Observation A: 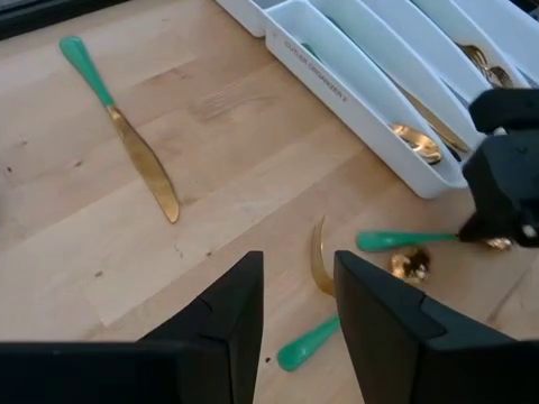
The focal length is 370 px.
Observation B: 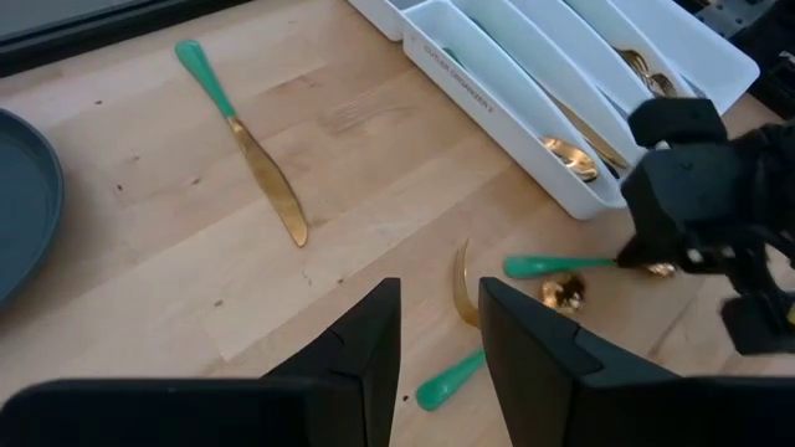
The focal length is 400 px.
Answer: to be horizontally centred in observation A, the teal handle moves right.
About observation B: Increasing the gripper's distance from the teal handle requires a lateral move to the right.
